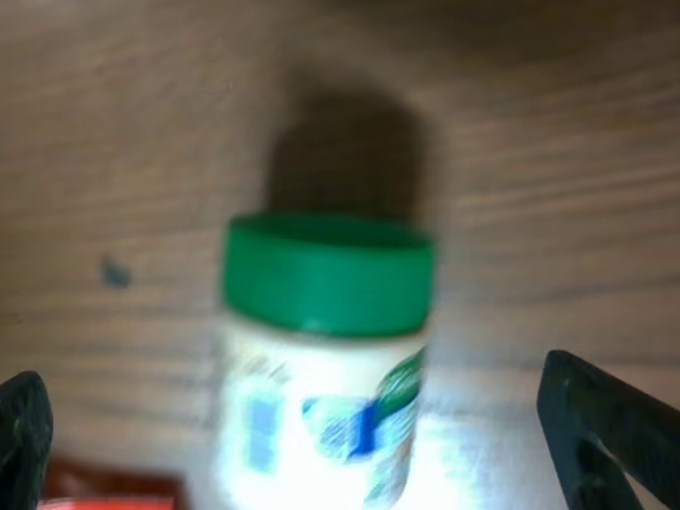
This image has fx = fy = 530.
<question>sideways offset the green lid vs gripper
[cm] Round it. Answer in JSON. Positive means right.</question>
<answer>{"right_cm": 1}</answer>
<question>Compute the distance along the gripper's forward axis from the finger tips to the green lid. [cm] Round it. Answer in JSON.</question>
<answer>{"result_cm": 4}</answer>
